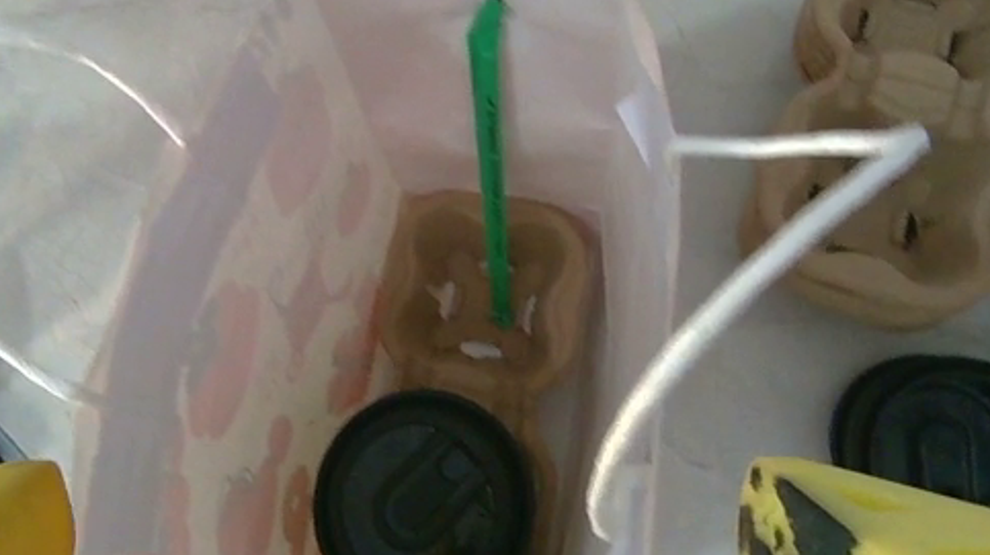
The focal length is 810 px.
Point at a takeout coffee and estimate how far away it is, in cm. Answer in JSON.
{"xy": [425, 506], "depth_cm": 31.0}
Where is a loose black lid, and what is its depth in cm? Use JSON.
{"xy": [954, 420], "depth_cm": 36.6}
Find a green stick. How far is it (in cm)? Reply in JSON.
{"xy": [492, 164], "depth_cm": 34.8}
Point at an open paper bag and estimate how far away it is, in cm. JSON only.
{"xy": [257, 236], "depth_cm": 28.9}
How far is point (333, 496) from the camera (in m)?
0.318
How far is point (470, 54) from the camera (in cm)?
30.1
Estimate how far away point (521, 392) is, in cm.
40.2
